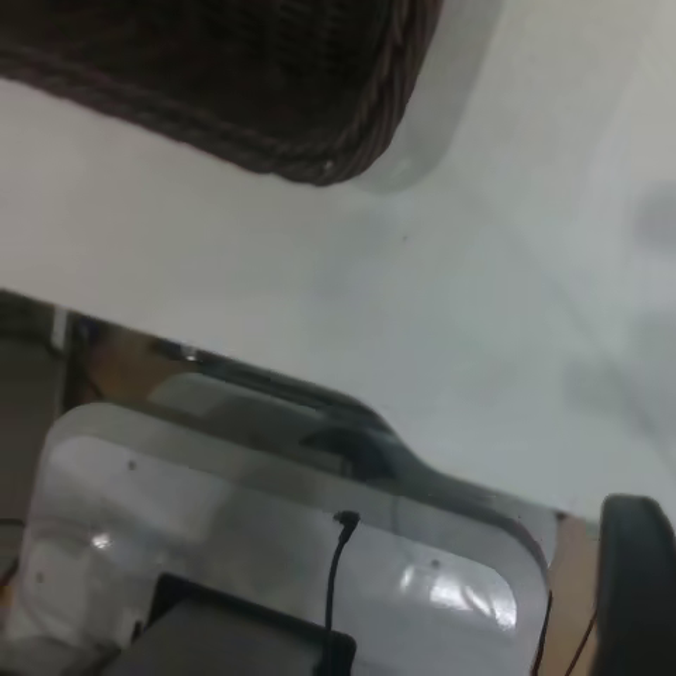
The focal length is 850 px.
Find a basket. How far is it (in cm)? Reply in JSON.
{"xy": [255, 83], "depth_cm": 37.8}
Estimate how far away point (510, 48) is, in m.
0.391
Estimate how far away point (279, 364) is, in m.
0.435
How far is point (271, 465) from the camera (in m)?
0.800
